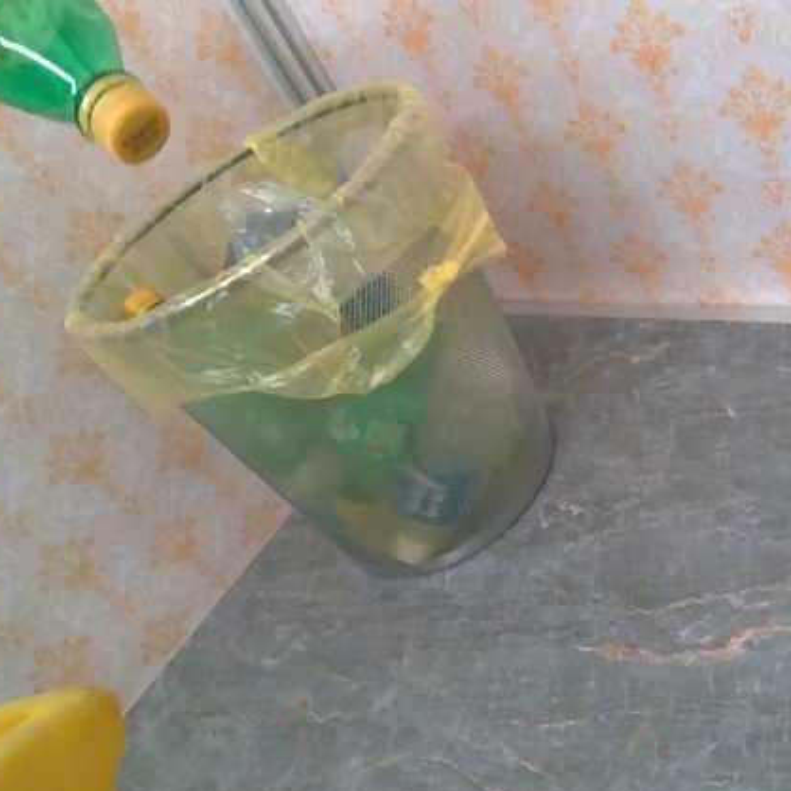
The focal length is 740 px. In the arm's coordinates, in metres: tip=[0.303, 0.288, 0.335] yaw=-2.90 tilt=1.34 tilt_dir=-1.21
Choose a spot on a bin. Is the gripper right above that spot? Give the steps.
Bin: at (305, 303)
Where the gripper would land: below the image
Error right in the image: about -0.138 m
Error up in the image: about 0.294 m
Image right, in the arm's axes = (cos(yaw), sin(yaw)) = (cos(-2.90), sin(-2.90)) = (-0.971, -0.239)
Image up, in the arm's axes = (-sin(yaw), cos(yaw)) = (0.239, -0.971)
Move = error right * image right + error up * image up = -0.138 * (-0.971, -0.239) + 0.294 * (0.239, -0.971) = (0.204, -0.252) m
Target = tip + move = (0.303, 0.288) + (0.204, -0.252) = (0.507, 0.036) m
Distance to move = sqrt(0.204^2 + (-0.252)^2) = 0.324 m
Lined up (within 0.02 m)? 0.324 >= 0.02, so no
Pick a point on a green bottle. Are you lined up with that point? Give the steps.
Green bottle: at (44, 57)
Where the gripper would land: below the image
Error right in the image: about -0.152 m
Error up in the image: about 0.269 m
Image right, in the arm's axes = (cos(yaw), sin(yaw)) = (cos(-2.90), sin(-2.90)) = (-0.971, -0.239)
Image up, in the arm's axes = (-sin(yaw), cos(yaw)) = (0.239, -0.971)
Move = error right * image right + error up * image up = -0.152 * (-0.971, -0.239) + 0.269 * (0.239, -0.971) = (0.212, -0.225) m
Target = tip + move = (0.303, 0.288) + (0.212, -0.225) = (0.515, 0.063) m
Distance to move = sqrt(0.212^2 + (-0.225)^2) = 0.309 m
Lined up (within 0.02 m)? 0.309 >= 0.02, so no
